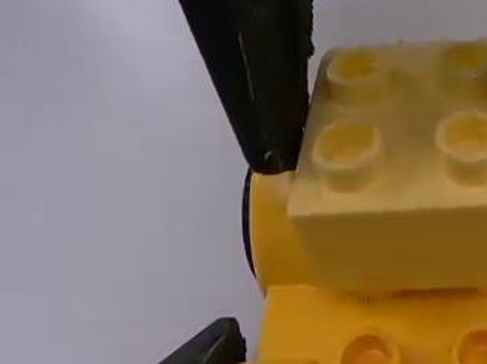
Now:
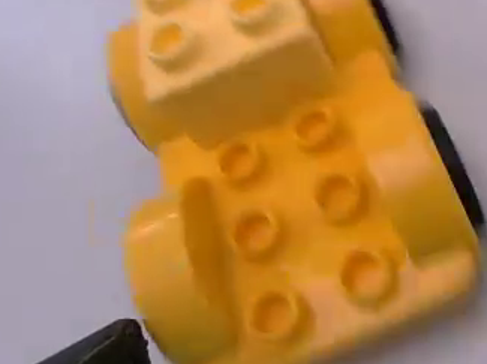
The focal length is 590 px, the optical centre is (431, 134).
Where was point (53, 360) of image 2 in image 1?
on the gripper
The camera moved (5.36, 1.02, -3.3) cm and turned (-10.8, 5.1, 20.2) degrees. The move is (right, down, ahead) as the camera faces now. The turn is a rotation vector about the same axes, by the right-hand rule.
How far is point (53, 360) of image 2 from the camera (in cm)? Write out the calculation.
In image 1: it moves with the camera, so can't triangulate
Estimated depth ≈ 7.7 cm
